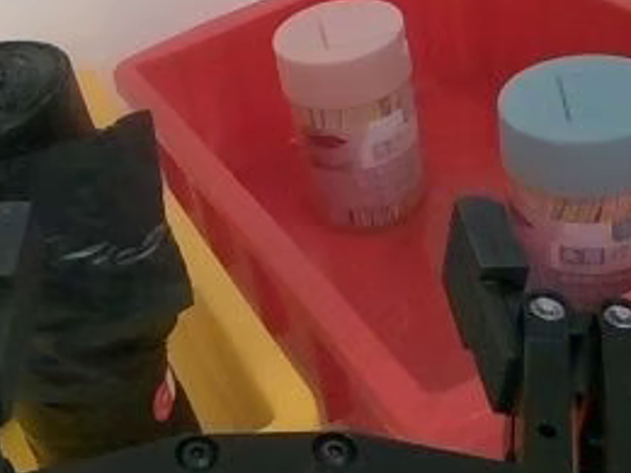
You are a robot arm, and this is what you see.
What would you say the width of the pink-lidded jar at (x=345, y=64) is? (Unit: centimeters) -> The pink-lidded jar at (x=345, y=64) has a width of 4.8 centimeters.
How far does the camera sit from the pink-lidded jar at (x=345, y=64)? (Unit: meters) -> The range from the camera to the pink-lidded jar at (x=345, y=64) is 0.372 meters.
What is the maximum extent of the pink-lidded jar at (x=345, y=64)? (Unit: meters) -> Judging from the image, the pink-lidded jar at (x=345, y=64) is about 0.099 meters long.
